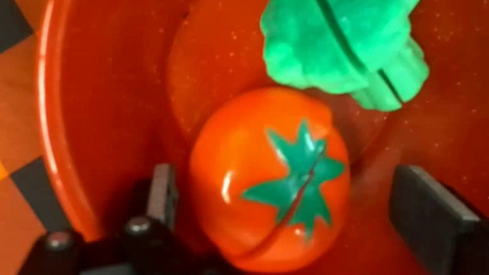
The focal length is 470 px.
To bring the green broccoli to the middle of the view, should the viewport pan left or right? Answer: right
To tow the green broccoli toward the nearer side edge of the picture, do you pull it left? Answer: no
Suppose the round bowl @ (48, 69) gets flicked horizontally so it crosses the whole picture before leaving. Does it go left or right? Answer: right
Which side of the round bowl @ (48, 69) do I nudge, right or left, so it ends up closer to the middle of the image? Answer: left
Discarding the one that sits higher in the picture, which of the plastic tomato @ (232, 179) or the green broccoli is kept? Answer: the plastic tomato
